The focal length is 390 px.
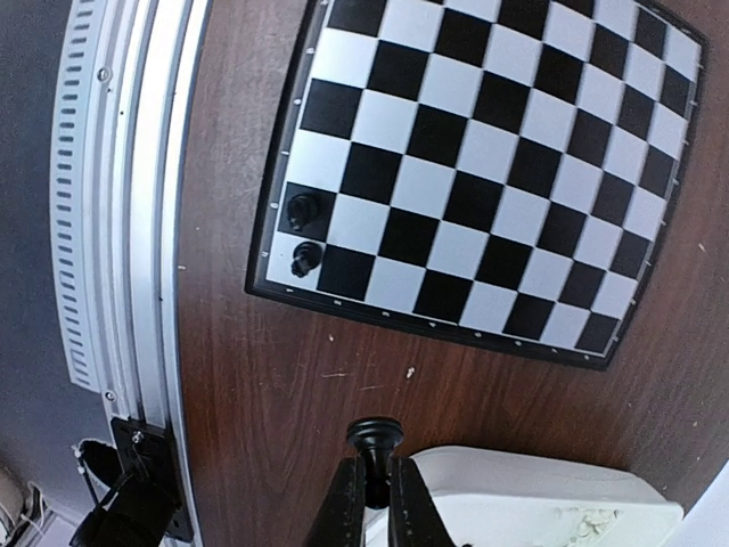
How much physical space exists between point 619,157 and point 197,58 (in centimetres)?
28.4

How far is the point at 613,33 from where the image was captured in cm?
18.5

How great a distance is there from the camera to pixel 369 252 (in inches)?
9.21

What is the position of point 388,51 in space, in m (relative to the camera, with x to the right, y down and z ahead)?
(0.010, -0.124, 0.196)

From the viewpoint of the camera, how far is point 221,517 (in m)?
0.348

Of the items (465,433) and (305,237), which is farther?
(465,433)

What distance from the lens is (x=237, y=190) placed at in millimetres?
238

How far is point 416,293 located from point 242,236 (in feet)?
0.395

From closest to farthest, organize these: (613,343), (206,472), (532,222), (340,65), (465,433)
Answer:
1. (340,65)
2. (532,222)
3. (613,343)
4. (465,433)
5. (206,472)

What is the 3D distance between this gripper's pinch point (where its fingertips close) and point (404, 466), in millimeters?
13

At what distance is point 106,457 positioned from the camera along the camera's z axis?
32.1 cm

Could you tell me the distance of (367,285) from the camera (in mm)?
241

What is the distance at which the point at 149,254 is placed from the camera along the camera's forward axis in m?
0.252

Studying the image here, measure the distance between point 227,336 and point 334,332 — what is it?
8.2 centimetres

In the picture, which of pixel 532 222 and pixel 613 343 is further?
pixel 613 343

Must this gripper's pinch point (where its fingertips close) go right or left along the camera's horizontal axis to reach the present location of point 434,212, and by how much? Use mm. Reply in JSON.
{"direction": "right", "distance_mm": 36}

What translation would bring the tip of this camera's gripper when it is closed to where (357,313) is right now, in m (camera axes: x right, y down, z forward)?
(-0.011, -0.027, 0.155)

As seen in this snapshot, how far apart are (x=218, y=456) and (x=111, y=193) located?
24.8 centimetres

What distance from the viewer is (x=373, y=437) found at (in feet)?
0.317

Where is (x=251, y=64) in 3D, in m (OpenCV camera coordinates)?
(-0.075, -0.130, 0.212)

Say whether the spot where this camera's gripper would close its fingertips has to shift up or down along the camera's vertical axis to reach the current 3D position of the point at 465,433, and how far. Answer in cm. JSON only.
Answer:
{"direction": "down", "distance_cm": 8.2}

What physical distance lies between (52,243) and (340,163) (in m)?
0.253

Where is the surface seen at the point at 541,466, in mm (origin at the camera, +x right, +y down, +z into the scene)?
(147, 169, 282)

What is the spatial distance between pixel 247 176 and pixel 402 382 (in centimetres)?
18.4

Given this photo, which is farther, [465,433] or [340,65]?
[465,433]

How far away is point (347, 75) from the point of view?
7.90 inches

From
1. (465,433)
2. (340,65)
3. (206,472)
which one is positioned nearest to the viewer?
(340,65)
